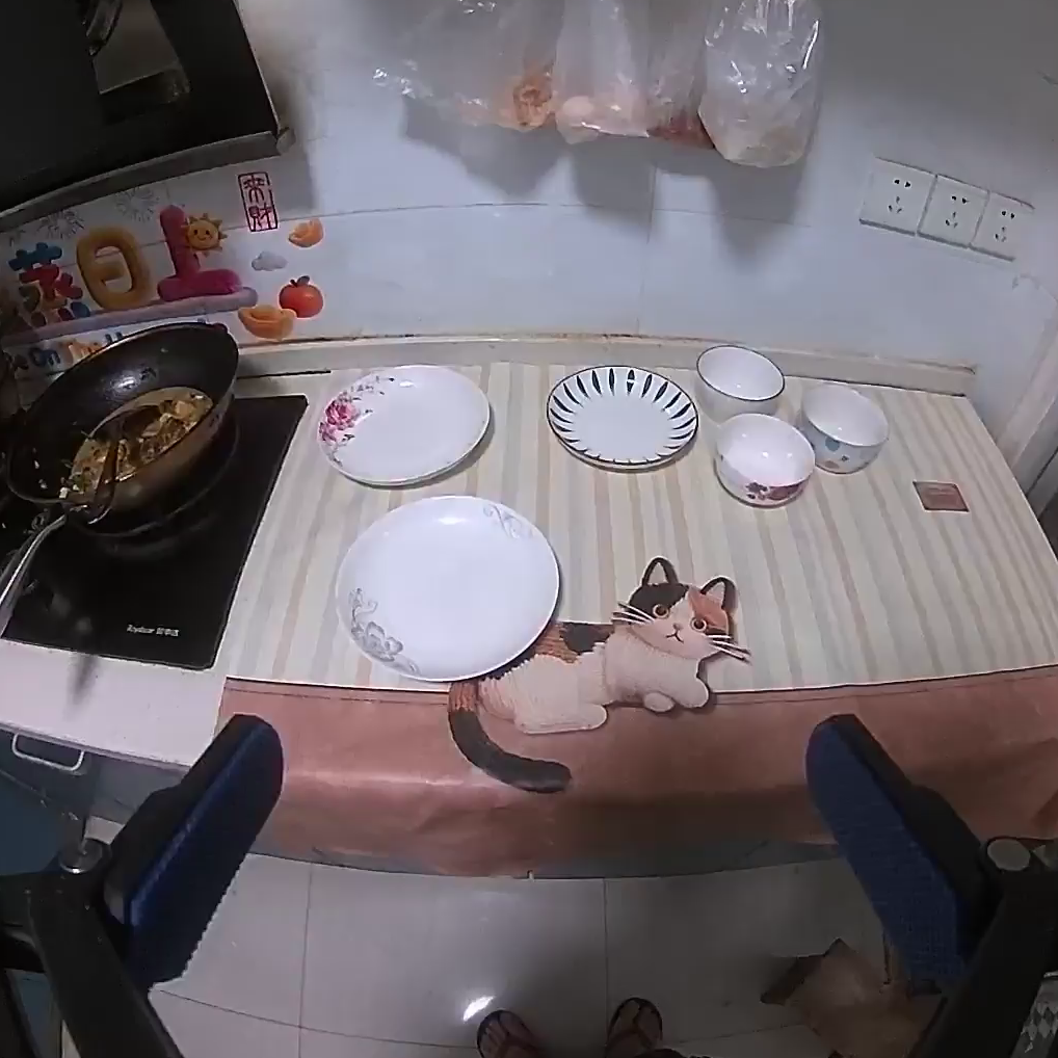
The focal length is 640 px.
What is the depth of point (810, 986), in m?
0.784
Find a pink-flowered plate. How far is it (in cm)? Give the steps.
Location: (408, 423)
Edges: (317, 435), (491, 418)
Span in pixels = √((491 − 317)² + (435 − 418)²) = 175 px
Actual span ≈ 21.4 cm
Distance = focal length × actual span / span in pixels = 640 × 21.4 / 175 = 78.3 cm
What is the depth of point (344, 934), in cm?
103.3
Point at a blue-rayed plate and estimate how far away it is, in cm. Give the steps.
Location: (620, 418)
Edges: (547, 418), (698, 418)
Span in pixels = 698 − 547 = 151 px
Actual span ≈ 18.9 cm
Distance = focal length × actual span / span in pixels = 640 × 18.9 / 151 = 80.1 cm
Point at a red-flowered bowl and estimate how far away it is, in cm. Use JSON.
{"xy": [765, 458], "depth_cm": 68.8}
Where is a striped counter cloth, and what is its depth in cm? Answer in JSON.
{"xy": [849, 575], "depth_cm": 62.7}
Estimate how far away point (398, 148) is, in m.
0.606
